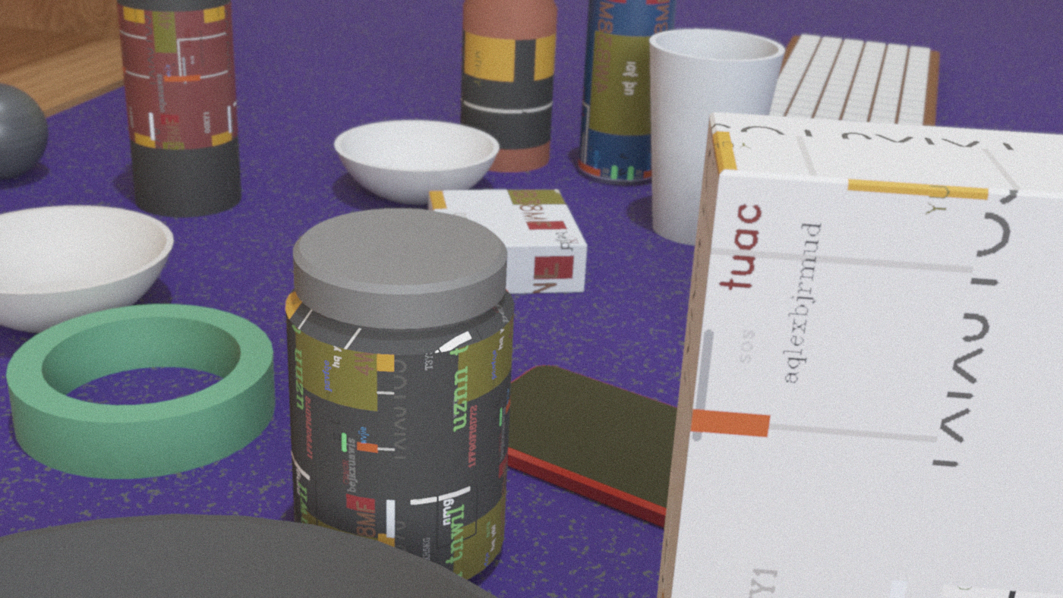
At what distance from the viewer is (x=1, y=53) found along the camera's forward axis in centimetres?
98.4

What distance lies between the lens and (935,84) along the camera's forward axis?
995mm

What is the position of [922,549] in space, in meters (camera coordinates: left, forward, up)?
(-0.082, 0.262, -0.052)

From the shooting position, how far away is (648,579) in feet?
1.382

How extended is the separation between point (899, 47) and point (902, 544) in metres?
0.912

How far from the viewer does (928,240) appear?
0.767ft

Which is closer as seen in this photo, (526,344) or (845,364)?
(845,364)

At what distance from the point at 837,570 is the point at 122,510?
276mm

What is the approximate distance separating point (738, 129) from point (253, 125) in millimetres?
655

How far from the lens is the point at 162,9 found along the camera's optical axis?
0.651 m

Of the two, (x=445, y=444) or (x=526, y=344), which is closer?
(x=445, y=444)

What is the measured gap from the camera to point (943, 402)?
247mm

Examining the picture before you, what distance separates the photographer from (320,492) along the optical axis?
39.1cm

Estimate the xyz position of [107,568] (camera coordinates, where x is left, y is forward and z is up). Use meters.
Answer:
(0.122, 0.359, -0.078)

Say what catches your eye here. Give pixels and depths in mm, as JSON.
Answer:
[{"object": "bowl", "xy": [75, 261], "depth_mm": 614}]

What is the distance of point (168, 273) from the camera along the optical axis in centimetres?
63.0

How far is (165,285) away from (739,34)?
340 mm

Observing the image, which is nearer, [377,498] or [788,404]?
[788,404]
